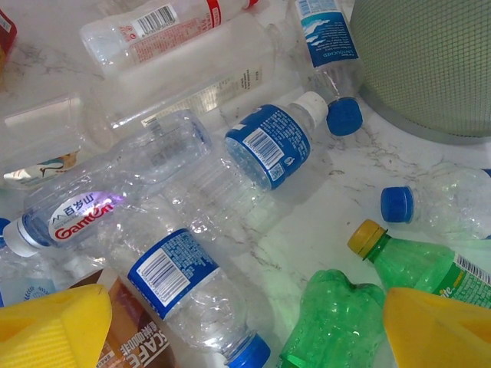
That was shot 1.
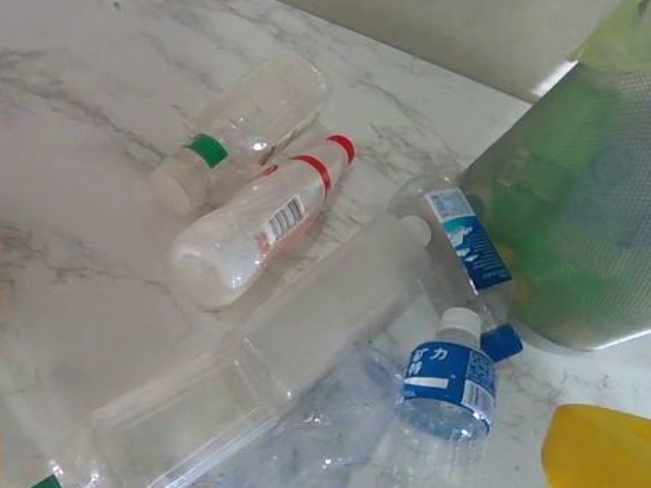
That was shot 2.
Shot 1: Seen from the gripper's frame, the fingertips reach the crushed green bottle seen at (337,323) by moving 60 mm right, 94 mm down and 74 mm forward.
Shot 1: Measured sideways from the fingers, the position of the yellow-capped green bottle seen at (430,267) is 126 mm right.
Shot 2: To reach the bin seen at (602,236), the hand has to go right.
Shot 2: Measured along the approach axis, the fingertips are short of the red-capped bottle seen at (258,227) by 255 mm.
